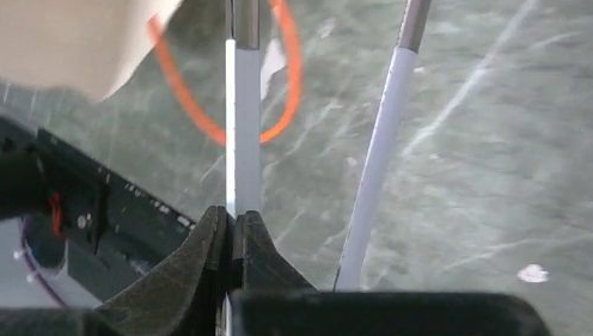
Question: camera to pixel 129,274 distance pls
Answer: Approx. 421 mm

Question: I'm wondering how far pixel 336,251 is from pixel 129,274.
Answer: Approx. 202 mm

Question: Pixel 144,1 and pixel 289,228: distance?
Answer: Approx. 160 mm

Question: Which one is closer to the lens, pixel 144,1 or pixel 531,110, in this image?
Answer: Pixel 531,110

